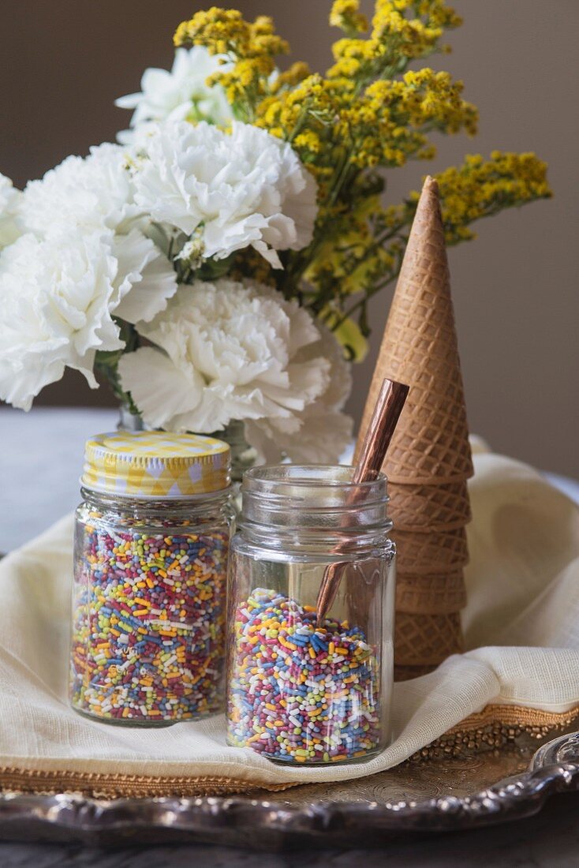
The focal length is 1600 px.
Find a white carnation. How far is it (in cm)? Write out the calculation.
Pixel: (225, 359)
Edge pixels: (120, 373), (321, 349)
Span in pixels = √((321 − 120)² + (373 − 349)²) = 202 px
True span ≈ 8.1 cm
Depth = focal length × true span / span in pixels = 1600 × 8.1 / 202 = 64.2 cm
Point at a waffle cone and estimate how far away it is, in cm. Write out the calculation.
Pixel: (423, 361)
Edge pixels: (426, 181), (426, 483)
Span in pixels = 483 − 181 = 302 px
True span ≈ 12.1 cm
Depth = focal length × true span / span in pixels = 1600 × 12.1 / 302 = 64.1 cm
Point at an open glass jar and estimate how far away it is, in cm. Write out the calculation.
Pixel: (285, 631)
Edge pixels: (308, 761), (311, 467)
Span in pixels = √((311 − 308)² + (761 − 467)²) = 294 px
True span ≈ 10.5 cm
Depth = focal length × true span / span in pixels = 1600 × 10.5 / 294 = 57.1 cm
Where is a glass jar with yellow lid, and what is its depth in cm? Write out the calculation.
Pixel: (150, 578)
Edge pixels: (143, 723), (158, 432)
Span in pixels = √((158 − 143)² + (723 − 432)²) = 291 px
True span ≈ 10.8 cm
Depth = focal length × true span / span in pixels = 1600 × 10.8 / 291 = 59.4 cm
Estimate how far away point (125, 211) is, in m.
0.630
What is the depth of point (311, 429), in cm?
68.8
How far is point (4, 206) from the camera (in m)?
0.652
